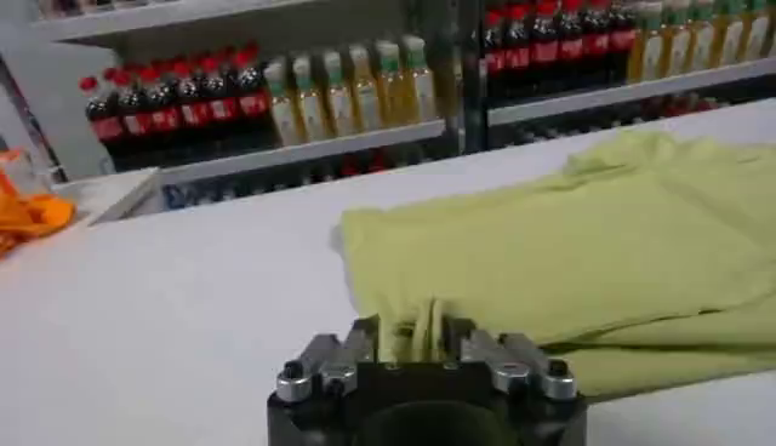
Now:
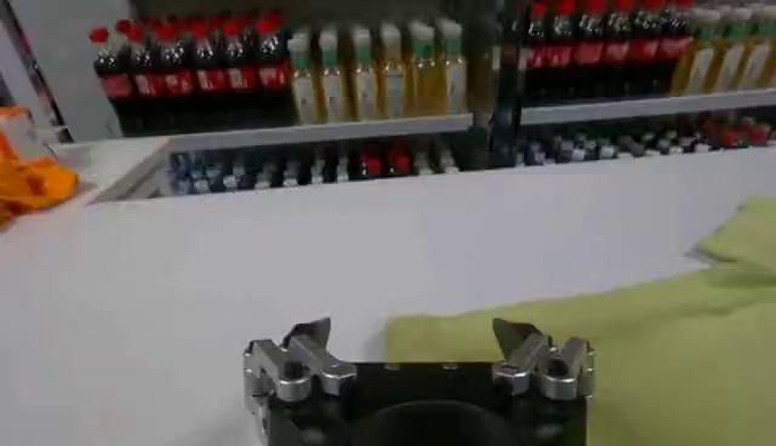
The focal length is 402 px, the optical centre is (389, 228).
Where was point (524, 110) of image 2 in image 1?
[491, 112]
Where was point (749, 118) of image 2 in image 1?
[710, 98]
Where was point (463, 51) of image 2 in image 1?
[428, 62]
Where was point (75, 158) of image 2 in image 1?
[71, 193]
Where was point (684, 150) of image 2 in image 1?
hidden
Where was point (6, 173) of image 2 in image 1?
[8, 207]
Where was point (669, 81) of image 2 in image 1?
[625, 70]
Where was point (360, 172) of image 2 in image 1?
hidden
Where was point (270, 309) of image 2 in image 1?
[251, 286]
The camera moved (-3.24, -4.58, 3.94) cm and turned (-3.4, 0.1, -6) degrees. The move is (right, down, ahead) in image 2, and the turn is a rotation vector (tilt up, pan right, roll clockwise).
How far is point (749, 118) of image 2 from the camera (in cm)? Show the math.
Same point in image 1: (710, 98)
Lens distortion: small
Without the rotation = (710, 98) rotated by (3.4, -0.1, 6) degrees = (728, 107)
Disparity in x = 728 - 749 = -21 px
Pixels from centre = 728 - 389 = 339 px
Depth = (focal length * move right - pixels from centre * move ahead) / disparity = (402 * (-3.24) - 339 * 3.94) / (-21) = (-1302.48 - 1335.66) / (-21) = -2638.14 / (-21) = 125.6 cm
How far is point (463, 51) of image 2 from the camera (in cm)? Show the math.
Same point in image 1: (428, 62)
Lens distortion: small
Without the rotation = (428, 62) rotated by (3.4, -0.1, 6) degrees = (447, 39)
Disparity in x = 447 - 463 = -16 px
Pixels from centre = 447 - 389 = 58 px
Depth = (focal length * move right - pixels from centre * move ahead) / disparity = (402 * (-3.24) - 58 * 3.94) / (-16) = (-1302.48 - 228.52) / (-16) = -1531 / (-16) = 95.7 cm
